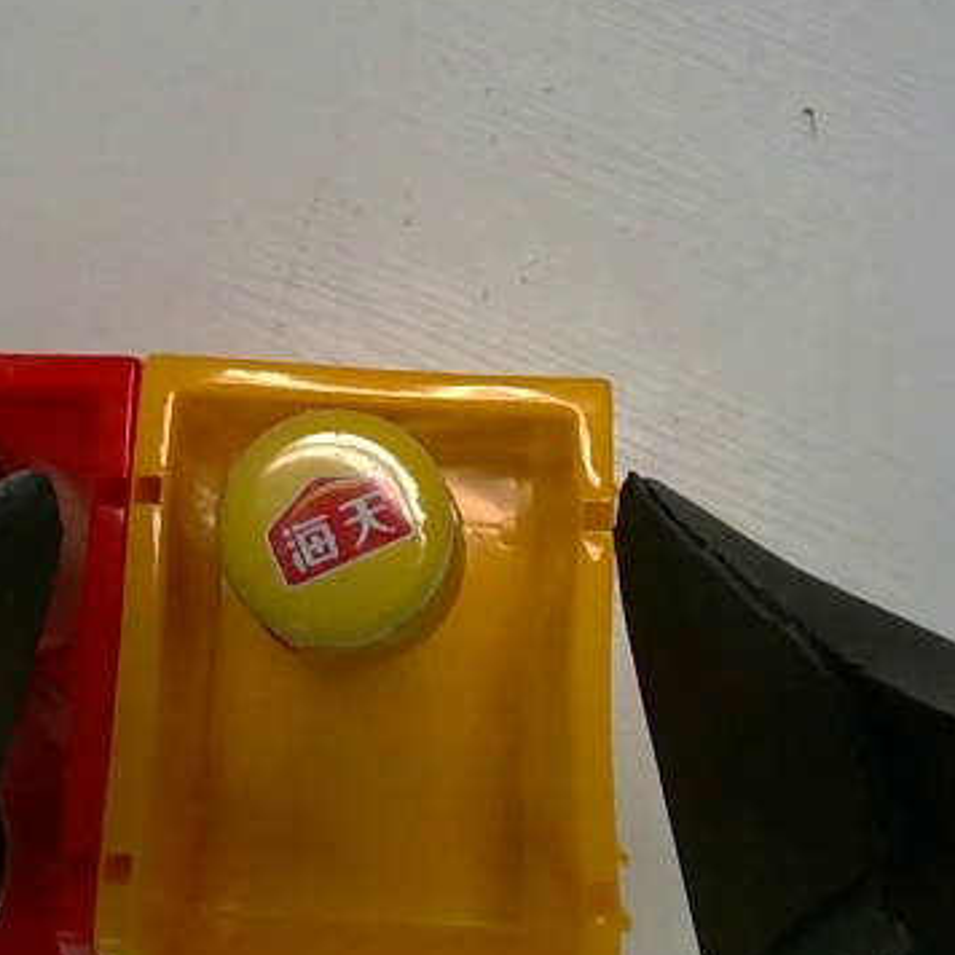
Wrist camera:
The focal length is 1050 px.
How far back from the lens is the yellow-capped bottle located at (339,524)? A rough figure will do. Write numbers in words. Answer: Twenty centimetres
How far back from the lens is the yellow bin located at (374,832)? A rough figure will do. Write numbers in words. Answer: Thirty-two centimetres
Hey, how wide's the yellow-capped bottle located at (339,524)? A rough figure will do. Write numbers in words. Answer: Five centimetres
